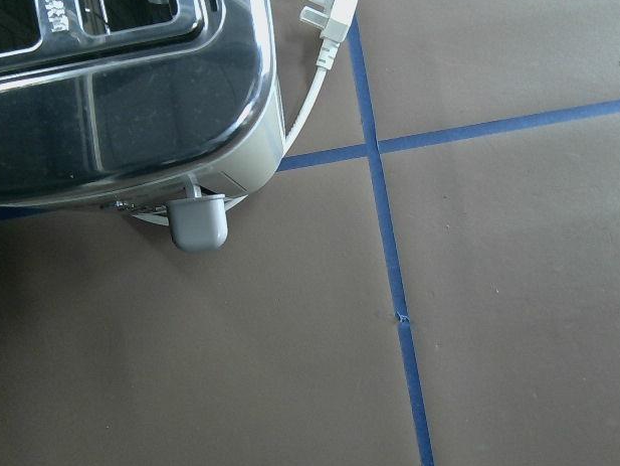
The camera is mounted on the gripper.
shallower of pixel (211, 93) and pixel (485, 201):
pixel (211, 93)
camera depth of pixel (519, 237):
36.2cm
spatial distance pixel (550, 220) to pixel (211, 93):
29.5cm
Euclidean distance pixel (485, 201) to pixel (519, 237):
3.8cm
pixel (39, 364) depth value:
35.3cm
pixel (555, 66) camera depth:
36.3cm
